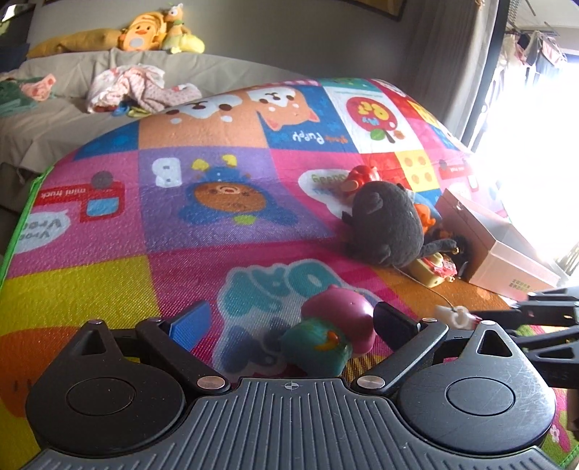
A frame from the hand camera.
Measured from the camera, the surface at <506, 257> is 268 mm away.
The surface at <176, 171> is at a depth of 309 mm.
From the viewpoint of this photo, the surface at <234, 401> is 54 mm away.
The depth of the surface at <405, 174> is 520 mm.
